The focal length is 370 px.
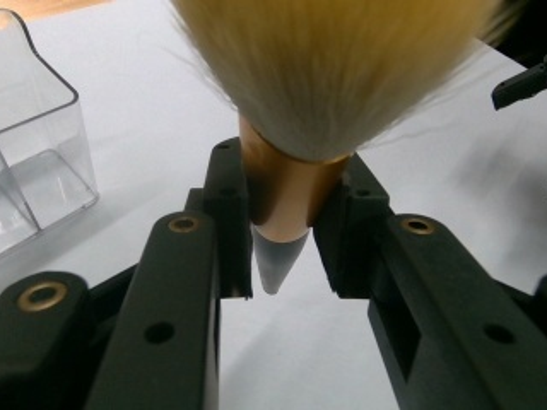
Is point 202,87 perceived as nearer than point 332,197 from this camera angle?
No

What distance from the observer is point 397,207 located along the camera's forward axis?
0.31 metres

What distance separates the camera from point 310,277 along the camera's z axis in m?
0.25

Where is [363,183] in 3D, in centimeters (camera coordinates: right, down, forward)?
(2.3, -0.5, 9.5)

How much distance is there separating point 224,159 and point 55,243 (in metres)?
0.17

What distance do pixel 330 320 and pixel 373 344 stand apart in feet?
0.10

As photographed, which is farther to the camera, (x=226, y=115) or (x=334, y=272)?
(x=226, y=115)

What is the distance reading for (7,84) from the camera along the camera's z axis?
0.20m

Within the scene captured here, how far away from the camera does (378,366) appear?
229 mm

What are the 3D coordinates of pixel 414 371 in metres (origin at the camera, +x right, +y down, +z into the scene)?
(0.025, 0.030, 0.067)

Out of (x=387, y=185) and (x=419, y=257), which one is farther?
(x=387, y=185)

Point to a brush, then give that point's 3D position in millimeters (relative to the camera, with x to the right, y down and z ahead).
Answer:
[299, 180], at (6, -6, 87)

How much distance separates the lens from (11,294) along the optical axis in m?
0.06

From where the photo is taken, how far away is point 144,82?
31.9 centimetres

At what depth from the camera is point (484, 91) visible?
1.490ft

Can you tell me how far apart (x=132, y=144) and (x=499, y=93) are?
302 millimetres

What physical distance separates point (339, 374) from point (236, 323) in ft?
0.22

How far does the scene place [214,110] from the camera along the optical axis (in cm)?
32.1
